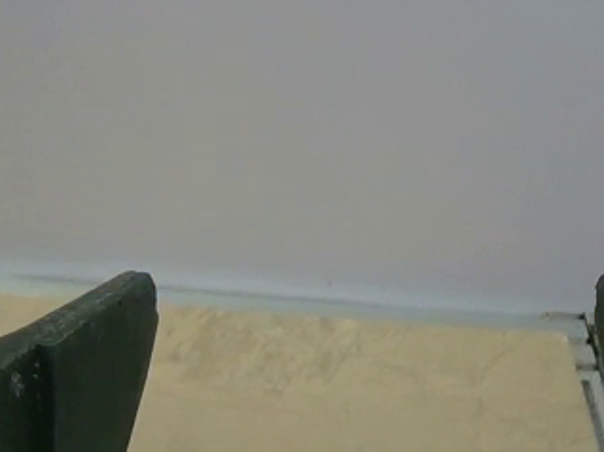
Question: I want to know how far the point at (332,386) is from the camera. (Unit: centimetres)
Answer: 61.7 centimetres.

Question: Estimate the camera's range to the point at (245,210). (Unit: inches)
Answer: 25.2 inches.

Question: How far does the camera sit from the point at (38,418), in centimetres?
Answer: 10.5 centimetres.

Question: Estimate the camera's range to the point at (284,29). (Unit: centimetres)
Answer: 52.9 centimetres.

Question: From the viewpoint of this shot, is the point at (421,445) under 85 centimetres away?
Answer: Yes.

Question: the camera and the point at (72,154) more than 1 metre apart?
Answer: No.

